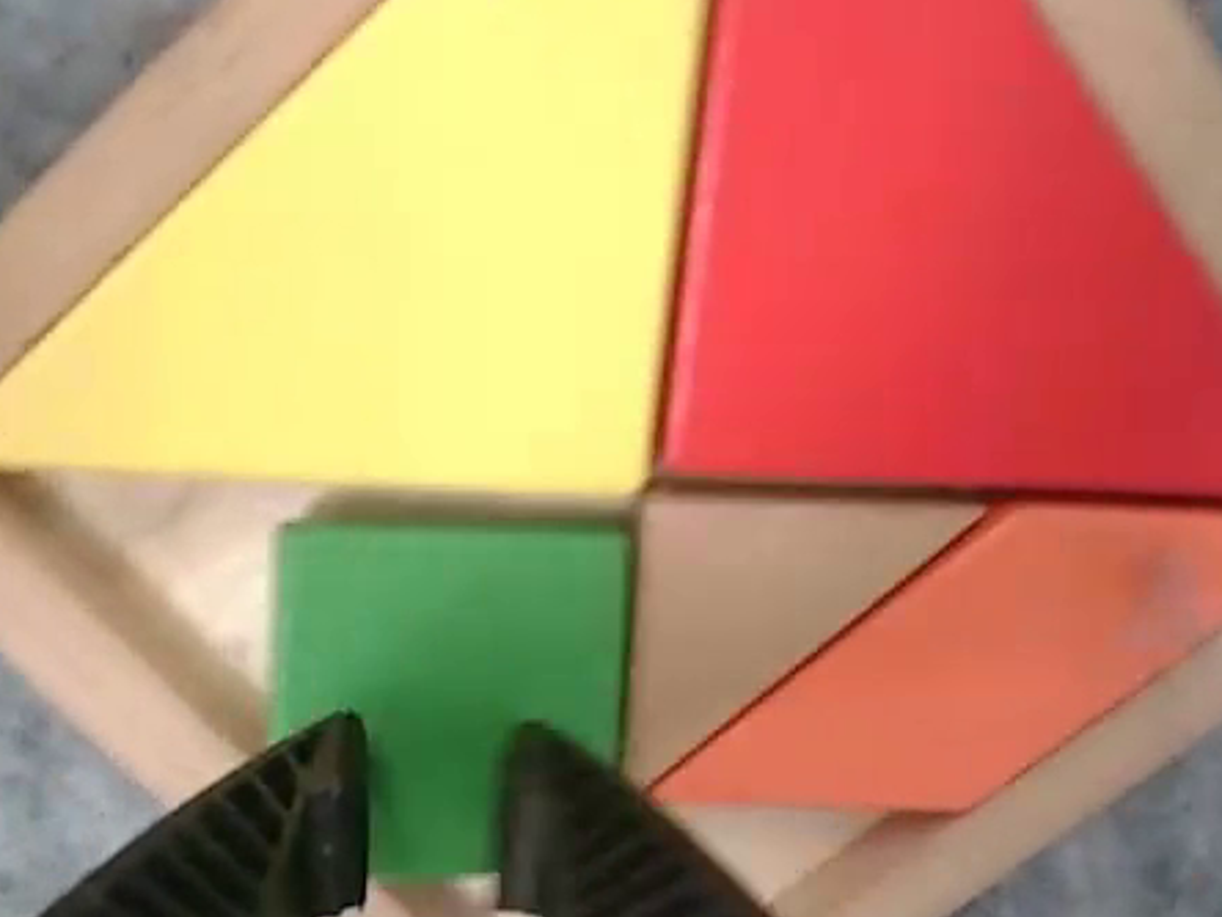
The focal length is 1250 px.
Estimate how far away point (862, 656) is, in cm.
13.2
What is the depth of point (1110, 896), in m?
0.151
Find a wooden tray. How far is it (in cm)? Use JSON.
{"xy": [28, 612], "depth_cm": 13.1}
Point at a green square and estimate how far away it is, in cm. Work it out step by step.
Pixel: (452, 648)
Edge pixels: (270, 688), (625, 696)
Span in the image = sqrt((625 - 270)^2 + (696 - 688)^2) = 355 px
True span ≈ 3.8 cm
Depth = focal length * true span / span in the image = 1250 * 3.8 / 355 = 13.4 cm
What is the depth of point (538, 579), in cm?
12.9
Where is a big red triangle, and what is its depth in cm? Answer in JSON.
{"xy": [909, 207], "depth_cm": 11.7}
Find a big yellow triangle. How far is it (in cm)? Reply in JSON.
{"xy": [416, 207], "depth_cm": 11.7}
